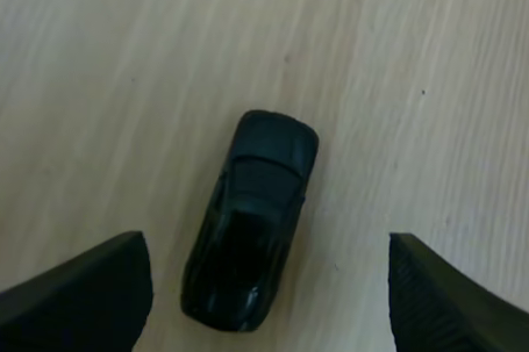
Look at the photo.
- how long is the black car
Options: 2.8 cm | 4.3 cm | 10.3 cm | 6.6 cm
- 6.6 cm
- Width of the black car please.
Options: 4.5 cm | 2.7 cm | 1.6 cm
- 2.7 cm
